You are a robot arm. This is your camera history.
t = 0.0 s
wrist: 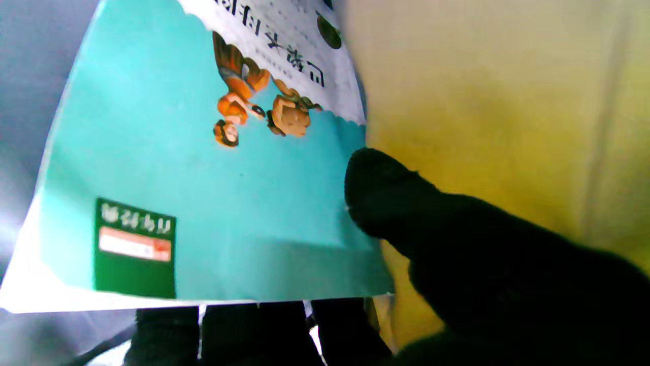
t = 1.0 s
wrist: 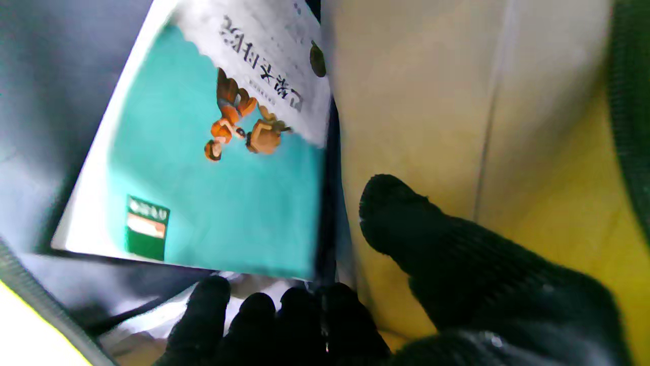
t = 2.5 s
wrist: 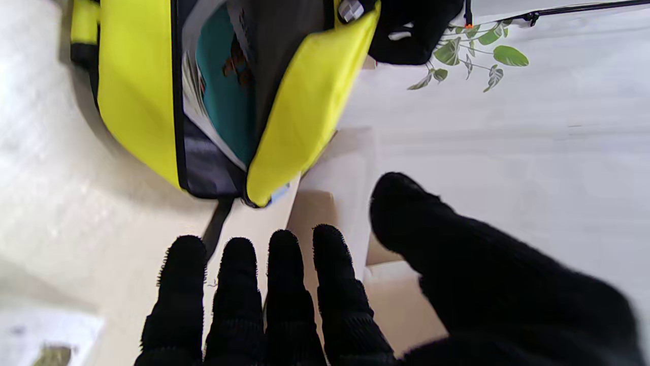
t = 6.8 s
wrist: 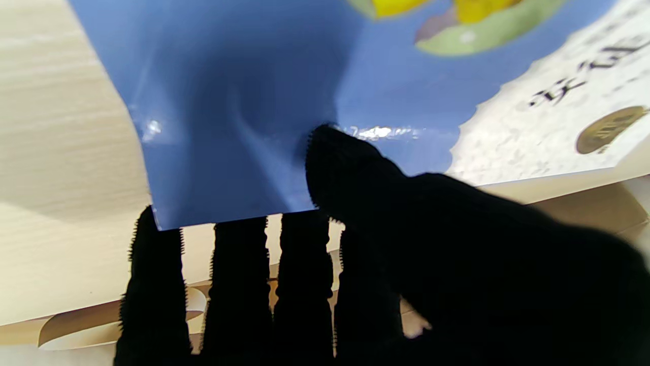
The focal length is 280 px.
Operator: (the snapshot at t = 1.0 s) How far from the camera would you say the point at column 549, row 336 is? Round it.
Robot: ~0.05 meters
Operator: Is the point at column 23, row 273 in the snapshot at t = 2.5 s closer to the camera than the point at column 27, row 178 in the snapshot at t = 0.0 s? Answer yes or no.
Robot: no
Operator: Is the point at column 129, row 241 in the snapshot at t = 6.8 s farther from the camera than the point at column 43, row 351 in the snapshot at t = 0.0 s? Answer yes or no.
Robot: yes
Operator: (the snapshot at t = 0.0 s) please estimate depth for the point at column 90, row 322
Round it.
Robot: ~0.13 meters
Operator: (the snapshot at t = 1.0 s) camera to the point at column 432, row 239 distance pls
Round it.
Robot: ~0.07 meters
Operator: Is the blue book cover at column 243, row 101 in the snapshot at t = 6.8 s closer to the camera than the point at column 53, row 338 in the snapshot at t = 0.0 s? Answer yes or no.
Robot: yes
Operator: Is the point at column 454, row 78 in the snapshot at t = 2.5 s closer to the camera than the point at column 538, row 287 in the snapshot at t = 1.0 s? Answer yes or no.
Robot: no
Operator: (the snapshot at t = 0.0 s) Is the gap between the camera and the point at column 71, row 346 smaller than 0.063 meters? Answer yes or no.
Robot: no
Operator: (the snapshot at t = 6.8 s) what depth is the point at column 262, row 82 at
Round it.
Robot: ~0.07 meters
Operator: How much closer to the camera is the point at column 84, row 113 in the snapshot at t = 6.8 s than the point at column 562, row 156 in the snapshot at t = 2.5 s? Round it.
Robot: 0.47 meters
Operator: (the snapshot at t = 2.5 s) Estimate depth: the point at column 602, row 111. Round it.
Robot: ~0.59 meters
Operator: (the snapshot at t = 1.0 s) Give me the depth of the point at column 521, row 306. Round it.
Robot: ~0.05 meters
